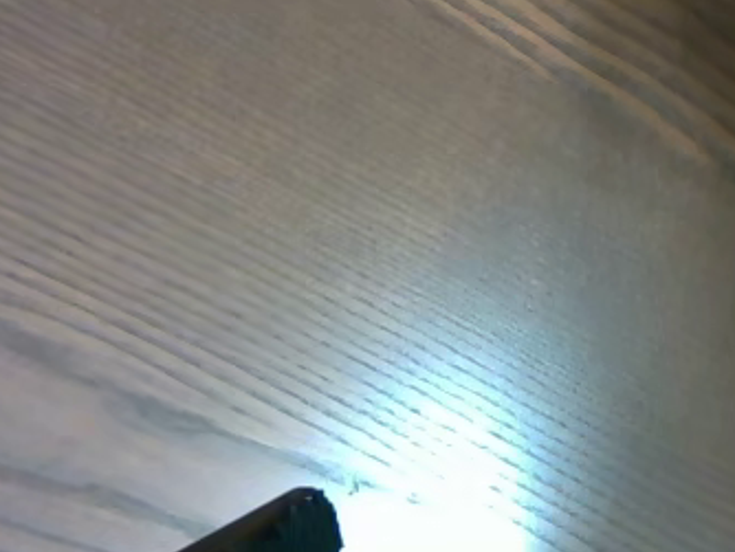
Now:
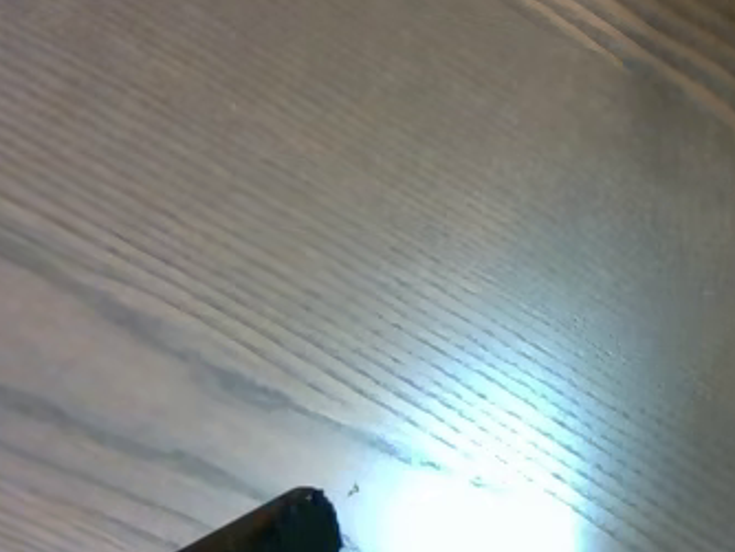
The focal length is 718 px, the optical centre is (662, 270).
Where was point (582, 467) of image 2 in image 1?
[520, 478]
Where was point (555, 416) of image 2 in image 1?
[491, 428]
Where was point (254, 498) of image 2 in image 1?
[180, 526]
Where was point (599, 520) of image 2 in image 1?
[540, 530]
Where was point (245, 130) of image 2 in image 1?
[155, 147]
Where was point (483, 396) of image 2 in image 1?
[416, 411]
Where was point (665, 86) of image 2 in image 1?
[591, 94]
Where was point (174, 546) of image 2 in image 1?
out of view
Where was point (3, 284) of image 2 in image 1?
out of view
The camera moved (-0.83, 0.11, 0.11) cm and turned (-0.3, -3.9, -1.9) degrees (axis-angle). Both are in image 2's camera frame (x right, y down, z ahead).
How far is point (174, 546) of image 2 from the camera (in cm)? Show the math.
Match in image 1: out of view, so can't triangulate
Estimated depth ≈ 30.8 cm
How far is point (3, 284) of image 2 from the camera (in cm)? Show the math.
Match in image 1: out of view, so can't triangulate
Estimated depth ≈ 29.4 cm
